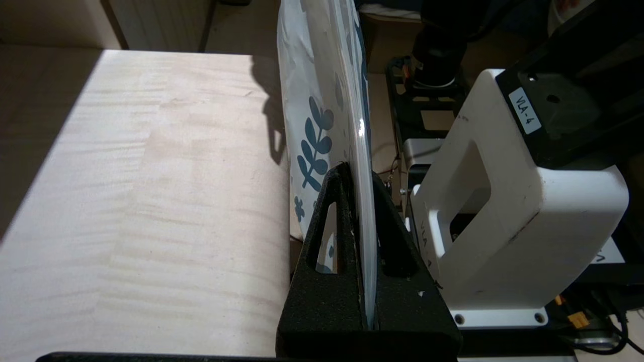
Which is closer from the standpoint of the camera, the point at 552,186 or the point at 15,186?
the point at 552,186

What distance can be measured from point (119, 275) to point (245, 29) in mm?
1830

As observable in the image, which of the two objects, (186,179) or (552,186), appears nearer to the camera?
(552,186)

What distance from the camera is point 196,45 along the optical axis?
4.991ft

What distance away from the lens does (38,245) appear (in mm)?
243

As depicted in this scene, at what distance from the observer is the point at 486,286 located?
0.316 metres

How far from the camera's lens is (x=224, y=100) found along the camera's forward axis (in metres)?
0.346

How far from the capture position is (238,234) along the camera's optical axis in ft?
0.864

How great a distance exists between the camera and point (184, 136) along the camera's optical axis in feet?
1.030

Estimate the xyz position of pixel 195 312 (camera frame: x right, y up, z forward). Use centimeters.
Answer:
(-8.8, -8.8, 22.7)

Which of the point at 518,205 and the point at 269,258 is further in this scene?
the point at 269,258

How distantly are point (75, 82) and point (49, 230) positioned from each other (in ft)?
0.579

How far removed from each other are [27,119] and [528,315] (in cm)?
56.4

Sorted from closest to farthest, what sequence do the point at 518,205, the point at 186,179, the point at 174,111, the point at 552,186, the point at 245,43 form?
the point at 552,186 < the point at 518,205 < the point at 186,179 < the point at 174,111 < the point at 245,43

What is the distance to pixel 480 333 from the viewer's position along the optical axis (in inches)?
14.82

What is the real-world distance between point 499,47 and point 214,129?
5.369ft

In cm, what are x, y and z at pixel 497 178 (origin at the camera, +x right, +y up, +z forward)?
(13.6, 0.6, 25.4)

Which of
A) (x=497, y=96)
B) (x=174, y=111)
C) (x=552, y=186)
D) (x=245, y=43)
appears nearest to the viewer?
(x=552, y=186)

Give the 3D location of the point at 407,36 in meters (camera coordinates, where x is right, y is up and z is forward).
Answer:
(0.361, 0.641, 1.393)

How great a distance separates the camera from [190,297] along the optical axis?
0.233m

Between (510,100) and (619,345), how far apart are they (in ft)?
1.161

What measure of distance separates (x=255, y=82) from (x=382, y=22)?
1.148m

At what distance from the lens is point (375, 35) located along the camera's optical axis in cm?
139.1
